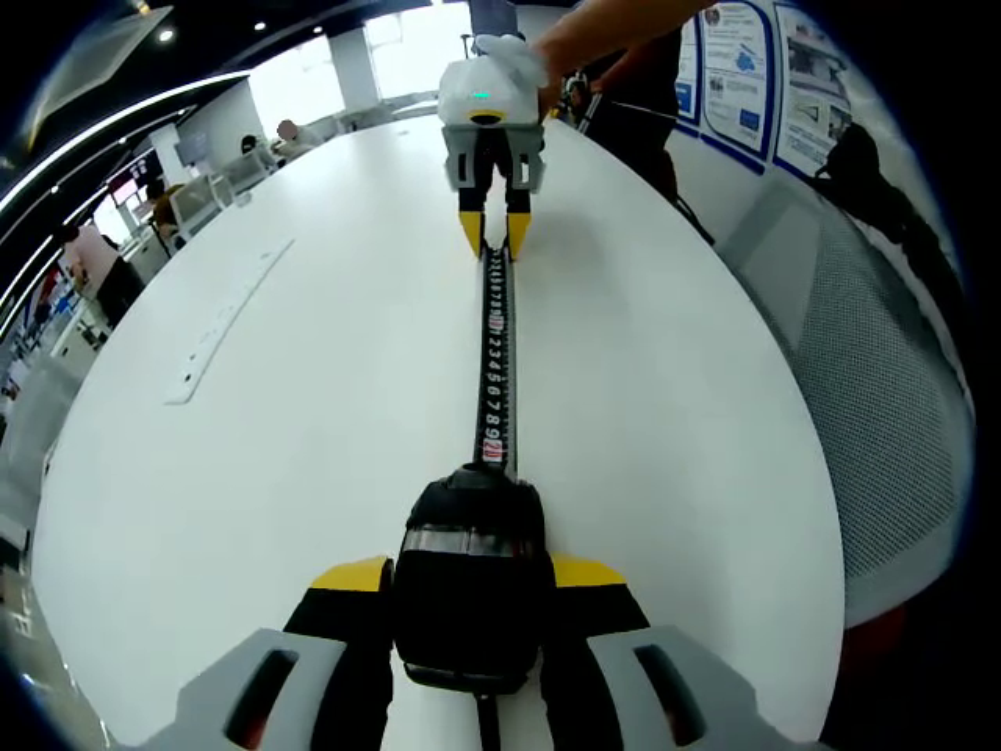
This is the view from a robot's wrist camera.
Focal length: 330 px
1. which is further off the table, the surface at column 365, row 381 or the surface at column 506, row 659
the surface at column 506, row 659
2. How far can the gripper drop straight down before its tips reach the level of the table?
roughly 0.047 meters
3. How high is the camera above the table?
roughly 0.175 meters
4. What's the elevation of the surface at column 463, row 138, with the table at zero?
roughly 0.120 meters
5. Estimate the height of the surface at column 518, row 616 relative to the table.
roughly 0.086 meters
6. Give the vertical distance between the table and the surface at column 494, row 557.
roughly 0.088 meters
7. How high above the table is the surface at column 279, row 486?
roughly 0.000 meters
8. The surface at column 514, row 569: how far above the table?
roughly 0.087 meters
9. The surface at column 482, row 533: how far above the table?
roughly 0.087 meters
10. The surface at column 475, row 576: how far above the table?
roughly 0.089 meters
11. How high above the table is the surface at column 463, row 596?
roughly 0.089 meters
